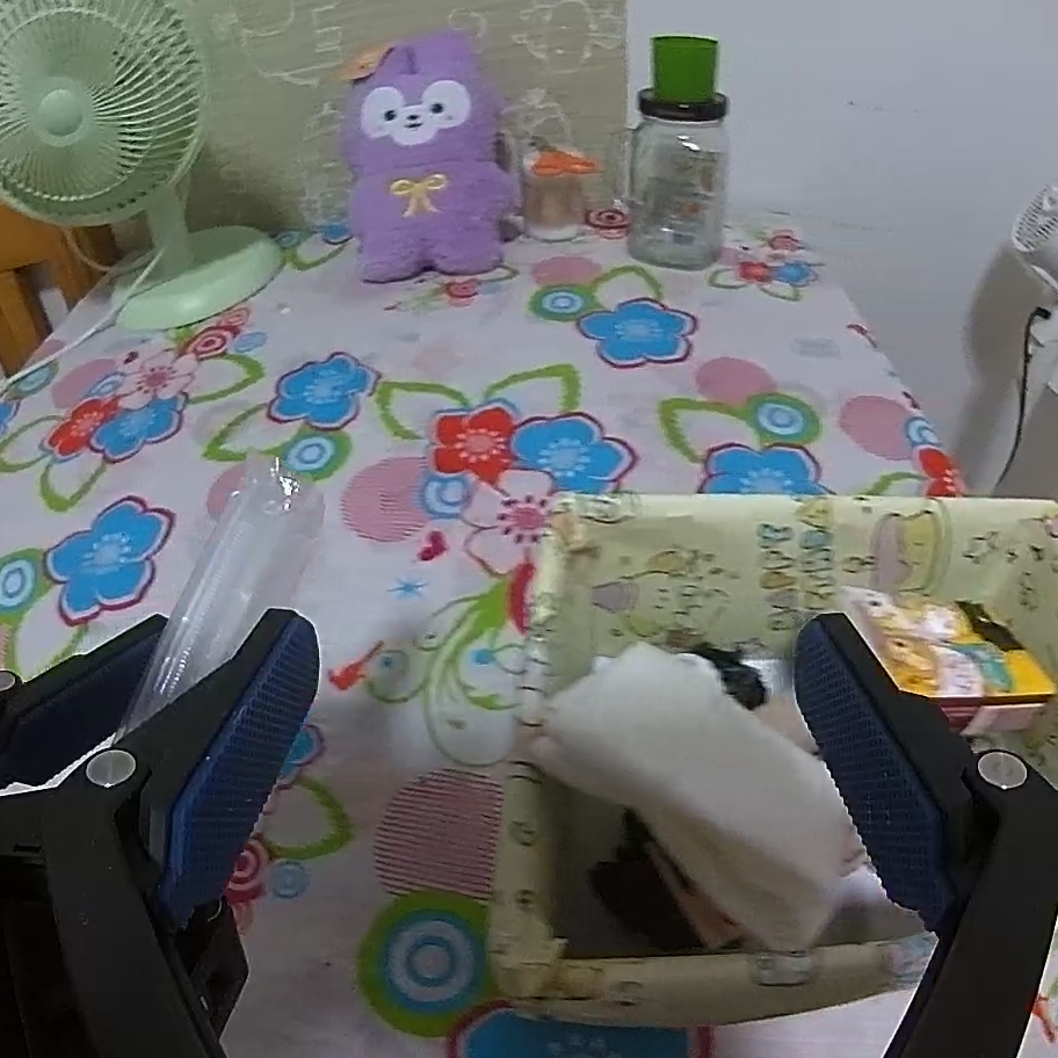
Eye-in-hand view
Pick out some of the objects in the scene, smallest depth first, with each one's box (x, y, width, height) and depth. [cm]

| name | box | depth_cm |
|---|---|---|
| white cloth | [535, 644, 322, 306] | 15.1 |
| glass jar with green lid | [625, 35, 105, 234] | 51.9 |
| purple plush toy | [341, 30, 175, 252] | 53.6 |
| small jar with orange lid | [521, 147, 79, 94] | 58.4 |

